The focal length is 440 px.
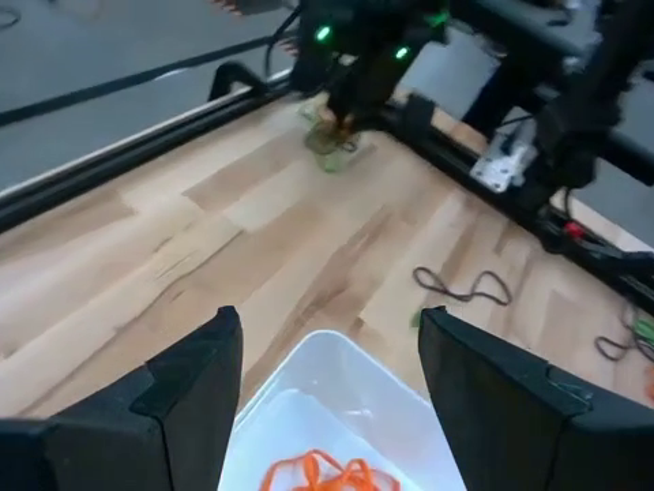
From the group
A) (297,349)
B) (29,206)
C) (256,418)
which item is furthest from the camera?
(29,206)

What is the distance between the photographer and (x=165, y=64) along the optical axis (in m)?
2.116

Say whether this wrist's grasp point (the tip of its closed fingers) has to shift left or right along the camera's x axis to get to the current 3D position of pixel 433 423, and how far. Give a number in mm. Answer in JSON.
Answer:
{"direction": "right", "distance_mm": 70}

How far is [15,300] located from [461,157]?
0.599 meters

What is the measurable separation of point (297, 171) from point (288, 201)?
58 millimetres

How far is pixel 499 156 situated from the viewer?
0.714 meters

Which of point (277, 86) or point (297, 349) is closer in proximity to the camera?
point (297, 349)

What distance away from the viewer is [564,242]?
632 mm

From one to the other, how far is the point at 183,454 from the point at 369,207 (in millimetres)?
496

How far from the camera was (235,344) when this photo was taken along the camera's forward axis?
92 mm

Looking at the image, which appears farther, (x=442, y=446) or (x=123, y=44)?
(x=123, y=44)

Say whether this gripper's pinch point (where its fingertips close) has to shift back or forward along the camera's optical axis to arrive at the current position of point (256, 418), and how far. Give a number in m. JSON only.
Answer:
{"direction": "forward", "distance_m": 0.221}

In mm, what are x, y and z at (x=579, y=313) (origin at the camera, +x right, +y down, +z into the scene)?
(311, 84, 568)

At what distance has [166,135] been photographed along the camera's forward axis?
1.553 feet

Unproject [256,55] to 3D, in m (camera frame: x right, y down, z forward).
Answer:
(-0.403, -1.084, 2.497)

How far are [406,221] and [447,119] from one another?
0.974ft

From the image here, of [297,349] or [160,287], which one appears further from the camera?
[160,287]

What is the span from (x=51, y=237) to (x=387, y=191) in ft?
1.282

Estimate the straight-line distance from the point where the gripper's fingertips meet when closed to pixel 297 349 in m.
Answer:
0.191

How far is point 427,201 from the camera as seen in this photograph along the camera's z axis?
0.602m

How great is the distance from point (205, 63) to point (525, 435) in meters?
2.467

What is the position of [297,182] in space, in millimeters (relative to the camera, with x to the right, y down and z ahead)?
(-36, -76, 529)

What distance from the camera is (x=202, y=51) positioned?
7.567 feet

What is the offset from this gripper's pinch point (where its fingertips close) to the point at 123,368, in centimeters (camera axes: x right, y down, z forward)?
(-15.3, 7.2, 20.7)

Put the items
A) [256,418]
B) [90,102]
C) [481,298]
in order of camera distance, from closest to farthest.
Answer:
[256,418] → [481,298] → [90,102]

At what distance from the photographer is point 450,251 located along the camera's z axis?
21.70 inches

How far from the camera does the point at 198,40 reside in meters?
2.366
